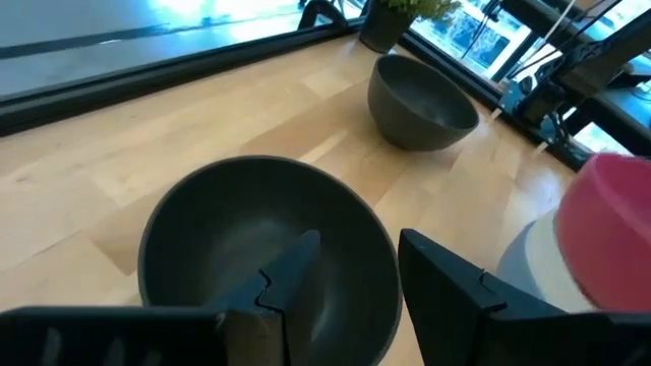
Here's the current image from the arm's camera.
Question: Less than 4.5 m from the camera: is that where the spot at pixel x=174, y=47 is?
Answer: yes

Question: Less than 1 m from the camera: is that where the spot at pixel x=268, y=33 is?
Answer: no

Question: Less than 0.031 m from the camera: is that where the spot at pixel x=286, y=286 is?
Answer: no

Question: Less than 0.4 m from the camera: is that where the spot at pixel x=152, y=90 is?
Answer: yes

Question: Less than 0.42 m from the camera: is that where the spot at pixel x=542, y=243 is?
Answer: yes

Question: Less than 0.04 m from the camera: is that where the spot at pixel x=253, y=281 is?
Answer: no

